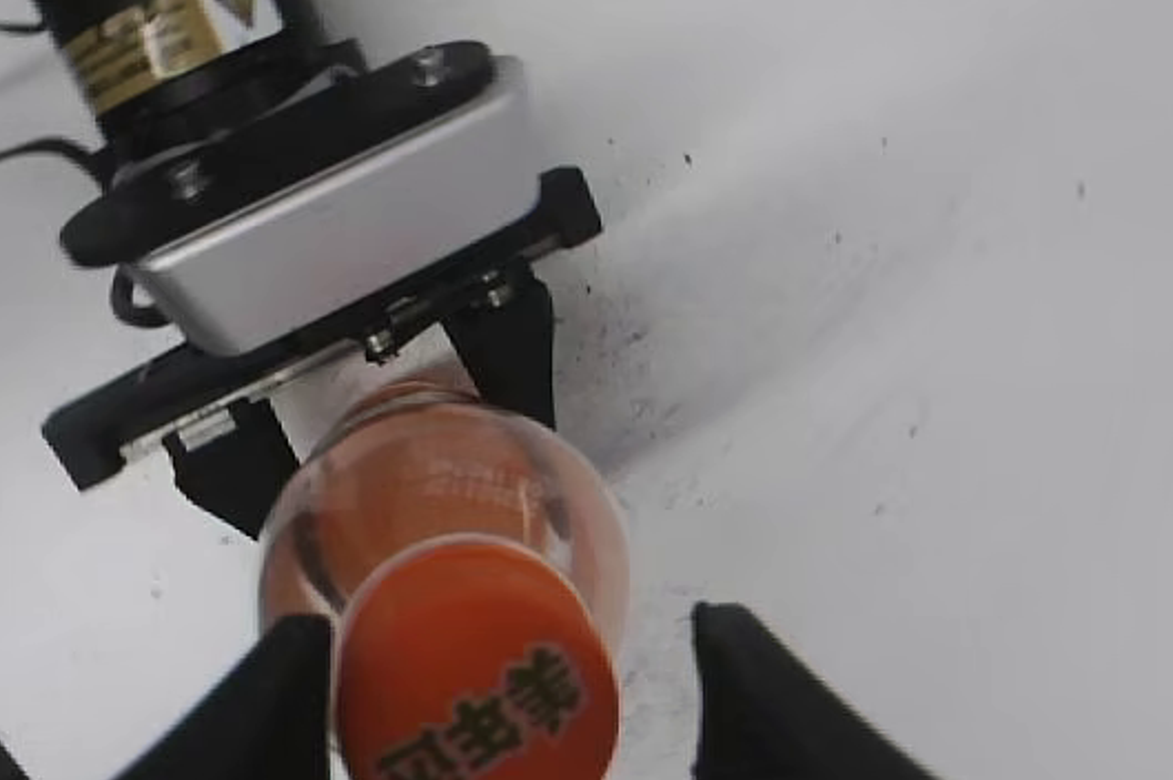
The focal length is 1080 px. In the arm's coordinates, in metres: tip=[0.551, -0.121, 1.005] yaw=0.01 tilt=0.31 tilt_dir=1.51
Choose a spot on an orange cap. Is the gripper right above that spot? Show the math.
Orange cap: at (475, 699)
Spot straight below the gripper: (517, 695)
Offset right in the picture ≈ -0.005 m
Offset up in the picture ≈ 0.003 m
Picture right, in the arm's axes = (cos(yaw), sin(yaw)) = (cos(0.01), sin(0.01)) = (1.000, 0.010)
Picture up, in the arm's axes = (-sin(yaw), cos(yaw)) = (-0.010, 1.000)
Move = offset right * picture right + offset up * picture up = -0.005 * (1.000, 0.010) + 0.003 * (-0.010, 1.000) = (-0.005, 0.003) m
Goal = tip + move = (0.551, -0.121) + (-0.005, 0.003) = (0.546, -0.118) m
Length of the move = sqrt((-0.005)^2 + 0.003^2) = 0.006 m
Lined up (within 0.02 m)? 0.006 < 0.02, so yes
